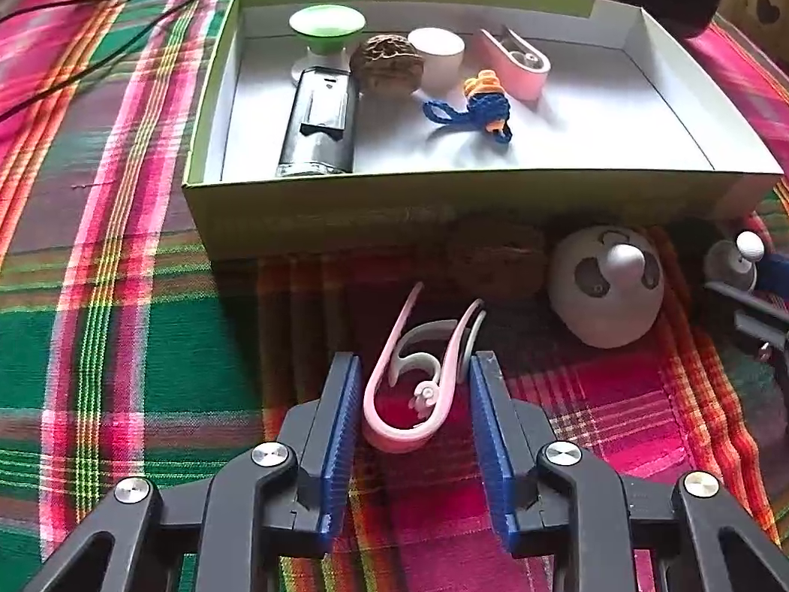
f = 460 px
Determine the physical width of the walnut @ x=388, y=67.
1) 10 mm
2) 17 mm
3) 6 mm
4) 30 mm
4)
